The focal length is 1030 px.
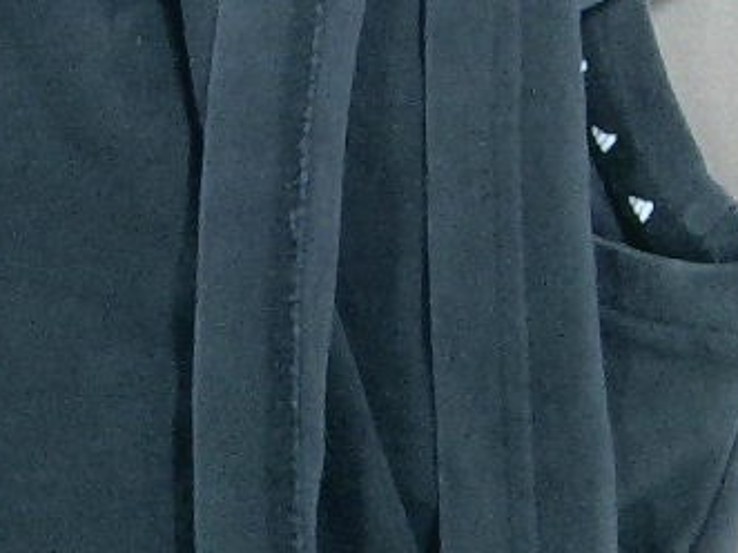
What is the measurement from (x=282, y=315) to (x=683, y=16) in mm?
131

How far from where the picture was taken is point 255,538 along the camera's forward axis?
22.1 centimetres

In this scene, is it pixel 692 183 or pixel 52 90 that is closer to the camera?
pixel 52 90

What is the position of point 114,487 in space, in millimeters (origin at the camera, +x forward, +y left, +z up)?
(220, 54, -45)

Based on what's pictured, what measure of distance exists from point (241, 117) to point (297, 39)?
21 millimetres

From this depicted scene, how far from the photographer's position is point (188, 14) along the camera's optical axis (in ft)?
0.729

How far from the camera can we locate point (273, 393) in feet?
0.727

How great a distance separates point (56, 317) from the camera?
219mm

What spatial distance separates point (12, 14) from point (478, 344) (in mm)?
125

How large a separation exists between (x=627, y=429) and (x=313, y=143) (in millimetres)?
96

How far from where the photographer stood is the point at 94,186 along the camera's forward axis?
22.1 cm

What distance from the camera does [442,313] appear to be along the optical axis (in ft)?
0.745

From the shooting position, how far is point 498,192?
228mm

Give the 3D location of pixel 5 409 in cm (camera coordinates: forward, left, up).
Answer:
(21.6, 7.7, -2.8)

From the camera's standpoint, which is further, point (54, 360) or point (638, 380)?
point (638, 380)

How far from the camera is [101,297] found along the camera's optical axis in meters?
0.221

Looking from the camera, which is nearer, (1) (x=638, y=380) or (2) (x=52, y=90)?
(2) (x=52, y=90)

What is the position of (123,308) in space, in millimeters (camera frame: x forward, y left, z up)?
(221, 53, -7)

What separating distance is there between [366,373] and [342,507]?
0.096 ft

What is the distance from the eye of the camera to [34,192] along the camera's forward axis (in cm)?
22.0
